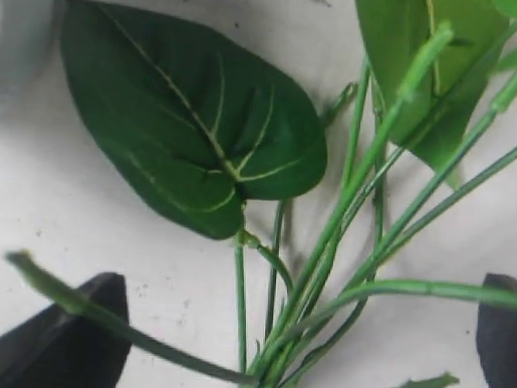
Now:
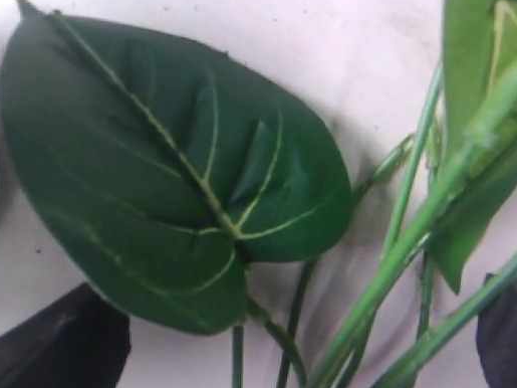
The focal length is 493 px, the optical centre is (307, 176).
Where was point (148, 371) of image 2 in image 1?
[172, 227]
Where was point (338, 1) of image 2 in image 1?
out of view
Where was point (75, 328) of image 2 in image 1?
on the gripper
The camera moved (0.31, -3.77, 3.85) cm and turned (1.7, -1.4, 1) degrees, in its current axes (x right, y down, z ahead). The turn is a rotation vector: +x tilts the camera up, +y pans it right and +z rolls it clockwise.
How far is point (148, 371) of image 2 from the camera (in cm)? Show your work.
Match in image 1: (172, 227)
Lens distortion: small
Without the rotation = (172, 227) rotated by (-1.7, 1.4, -1) degrees = (185, 244)
Parallax in y = 244 - 371 = -127 px
Pixels from centre = 244 - 176 = 68 px
Depth = (focal length × move down - pixels from centre × move ahead) / parallax = (493 × (-3.77) - 68 × 3.85) / (-127) = (-1858.61 - 261.8) / (-127) = -2120.41 / (-127) = 16.7 cm
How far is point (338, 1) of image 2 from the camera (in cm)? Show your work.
Match in image 1: out of view, so can't triangulate
Depth by eye ≈ 14.5 cm
